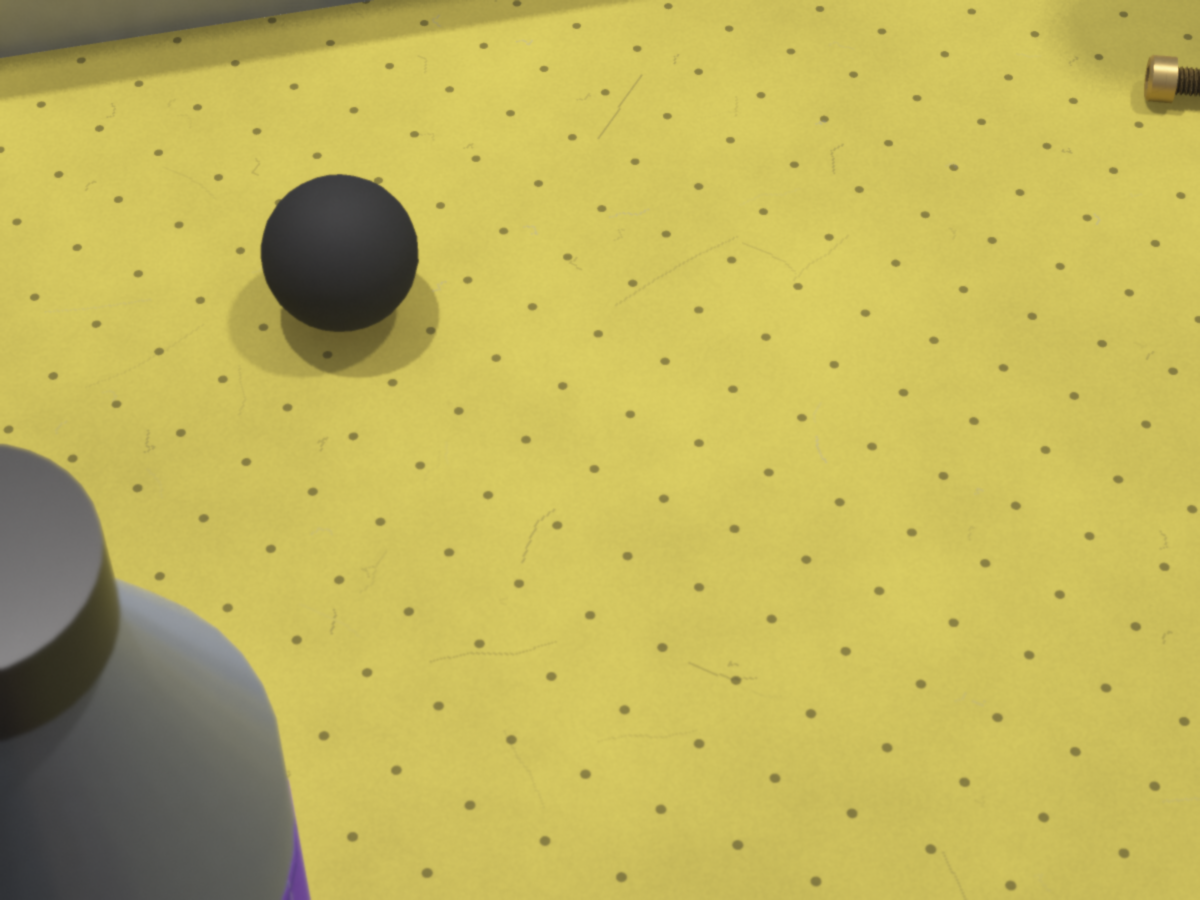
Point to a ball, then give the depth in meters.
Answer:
(339, 253), 0.469 meters

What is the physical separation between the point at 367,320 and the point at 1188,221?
0.527ft

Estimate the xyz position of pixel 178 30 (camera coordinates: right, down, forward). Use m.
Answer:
(-0.087, -0.086, 0.538)

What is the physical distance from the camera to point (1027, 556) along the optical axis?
0.461m

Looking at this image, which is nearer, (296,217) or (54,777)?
(54,777)

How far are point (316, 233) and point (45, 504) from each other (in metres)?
0.198

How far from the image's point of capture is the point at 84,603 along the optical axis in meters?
0.269

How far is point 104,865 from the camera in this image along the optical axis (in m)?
0.288

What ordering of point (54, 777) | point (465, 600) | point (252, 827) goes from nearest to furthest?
point (54, 777), point (252, 827), point (465, 600)

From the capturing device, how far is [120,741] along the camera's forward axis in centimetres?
28.6

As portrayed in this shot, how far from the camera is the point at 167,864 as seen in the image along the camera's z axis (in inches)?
11.54

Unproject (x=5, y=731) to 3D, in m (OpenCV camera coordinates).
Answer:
(-0.062, 0.029, 0.273)

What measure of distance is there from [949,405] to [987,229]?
0.044 meters

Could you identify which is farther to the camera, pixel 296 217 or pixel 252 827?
pixel 296 217

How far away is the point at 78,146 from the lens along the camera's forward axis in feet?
1.703

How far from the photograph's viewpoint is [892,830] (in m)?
0.429

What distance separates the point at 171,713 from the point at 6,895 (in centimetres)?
2.6

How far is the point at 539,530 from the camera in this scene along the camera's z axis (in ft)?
1.522
